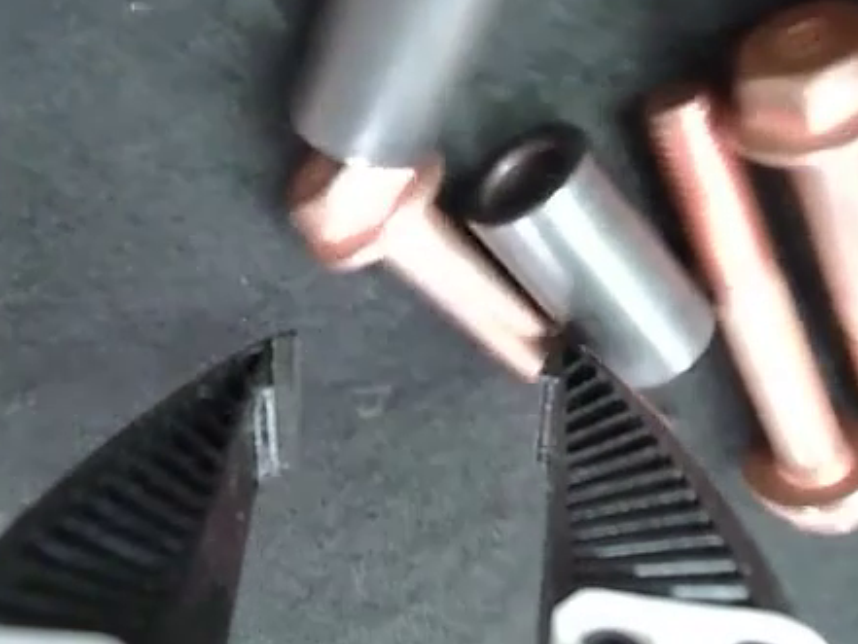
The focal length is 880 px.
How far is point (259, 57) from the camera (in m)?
0.11
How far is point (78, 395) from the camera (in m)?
0.14
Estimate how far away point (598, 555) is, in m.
0.09
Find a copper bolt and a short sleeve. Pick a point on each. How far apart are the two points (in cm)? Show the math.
Copper bolt: pixel (423, 250), depth: about 11.8 cm
Short sleeve: pixel (588, 261), depth: about 11.5 cm
Offset across the image: about 2.1 cm
Depth offset = 11.8 - 11.5 = 0.3 cm
Total distance = sqrt(offset across the image^2 + depth offset^2) = sqrt(2.1^2 + 0.3^2) = 2.1 cm
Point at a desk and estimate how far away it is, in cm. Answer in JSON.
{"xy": [16, 143], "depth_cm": 11.8}
